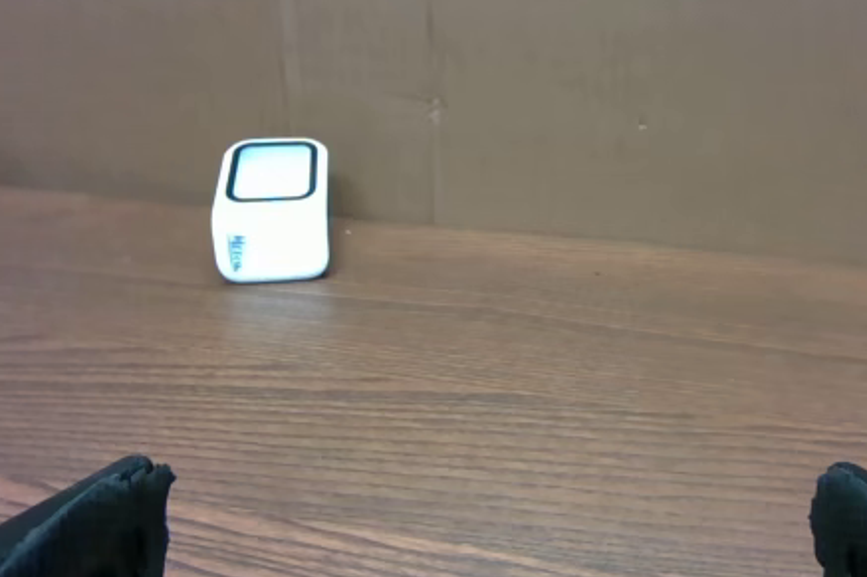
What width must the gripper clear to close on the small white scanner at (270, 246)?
0.088 m
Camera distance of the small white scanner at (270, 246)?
0.515 m
